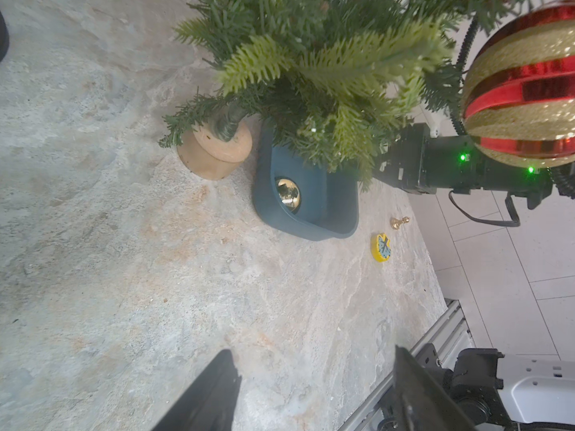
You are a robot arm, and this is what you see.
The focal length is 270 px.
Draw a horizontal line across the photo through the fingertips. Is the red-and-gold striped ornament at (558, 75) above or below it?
In the photo, the red-and-gold striped ornament at (558, 75) is above the fingertips.

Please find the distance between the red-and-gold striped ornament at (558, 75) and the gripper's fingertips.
Something like 151 mm.

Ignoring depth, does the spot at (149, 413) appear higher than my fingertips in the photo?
No.

